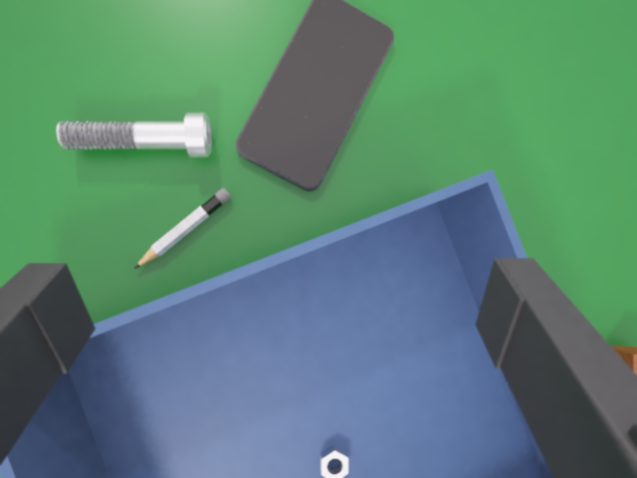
**Question:** If I'm looking through this camera, how far away is the bin seen at [305, 363]?
**Answer:** 0.301 meters or so.

**Question:** I want to know how far the nut seen at [336, 470] is from the camera.
**Answer:** It's about 0.295 meters away.

**Question:** distance camera the bolt seen at [139, 134]
**Answer:** Somewhere near 0.274 meters.

**Question:** Please report the distance between the lens and the spot at [595, 242].
**Answer:** Approximately 0.338 meters.

**Question:** How far is the pencil seen at [185, 226] to the spot at [348, 44]?
**Answer:** The distance is about 0.192 meters.

**Question:** what is distance of the phone seen at [315, 93] to the camera
**Answer:** That's 0.307 meters.

**Question:** How far away from the viewer does the spot at [629, 328] sit?
**Answer:** The spot at [629, 328] sits about 0.338 meters away.

**Question:** What's the distance from my viewpoint to the pencil seen at [185, 226]?
**Answer:** Depth: 0.290 meters.

